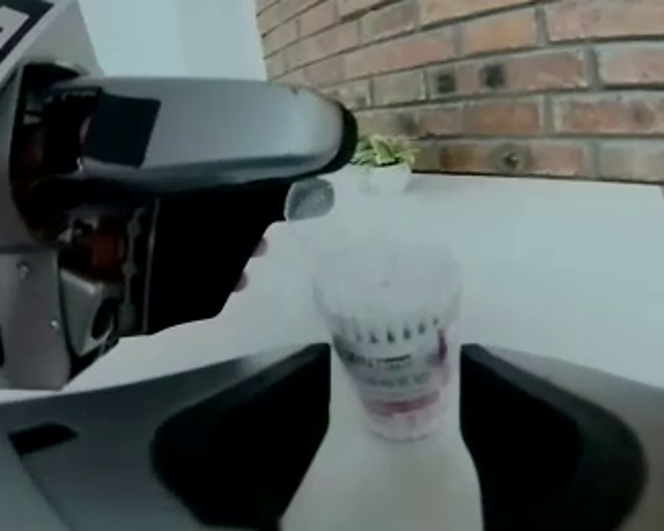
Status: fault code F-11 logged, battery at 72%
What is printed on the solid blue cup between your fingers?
The cup isn't solid blue but clear, and the printing on it is too blurry to read.
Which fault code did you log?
The logged fault code is F-11.
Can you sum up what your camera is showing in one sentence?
A clear cup with printing on it sits between two black gripper fingers over a white surface, with a grey and black mechanical device on the left and a small potted plant by a brick wall behind.
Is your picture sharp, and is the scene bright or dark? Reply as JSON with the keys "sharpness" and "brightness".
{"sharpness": "somewhat blurry", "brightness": "bright"}
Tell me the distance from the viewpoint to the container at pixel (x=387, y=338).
9.5 cm
